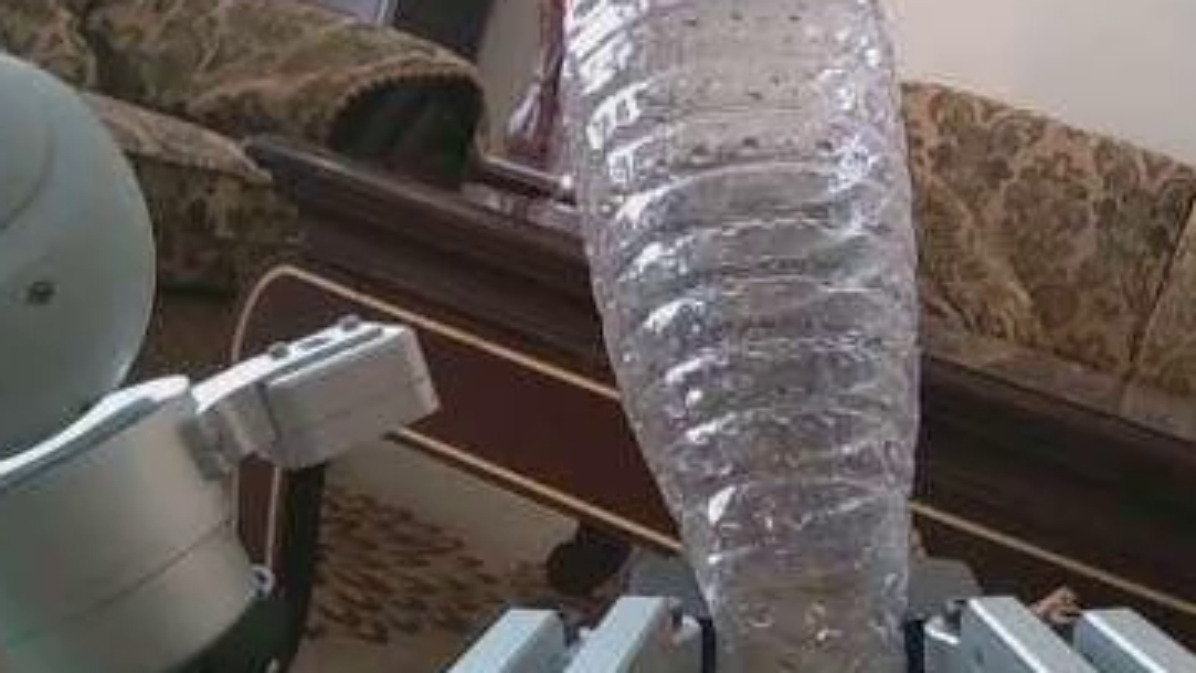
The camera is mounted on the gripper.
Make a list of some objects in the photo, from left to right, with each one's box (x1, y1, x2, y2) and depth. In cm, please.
1. beige cushion: [86, 93, 298, 292], 157.1 cm
2. beige cushion: [904, 83, 1196, 378], 269.4 cm

